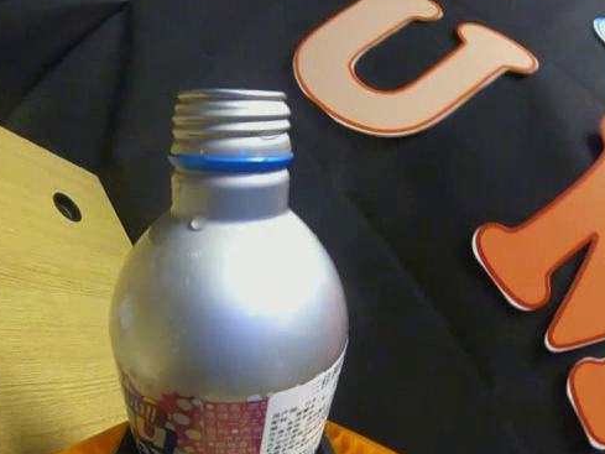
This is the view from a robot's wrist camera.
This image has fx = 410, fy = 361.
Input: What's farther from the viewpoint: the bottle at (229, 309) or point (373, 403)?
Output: point (373, 403)
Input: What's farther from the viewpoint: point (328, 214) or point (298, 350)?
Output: point (328, 214)
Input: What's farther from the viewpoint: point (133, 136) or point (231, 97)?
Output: point (133, 136)
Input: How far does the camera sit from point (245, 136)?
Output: approx. 7.5 cm
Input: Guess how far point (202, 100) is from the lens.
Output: approx. 7.4 cm
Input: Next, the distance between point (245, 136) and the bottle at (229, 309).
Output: approx. 3.8 cm
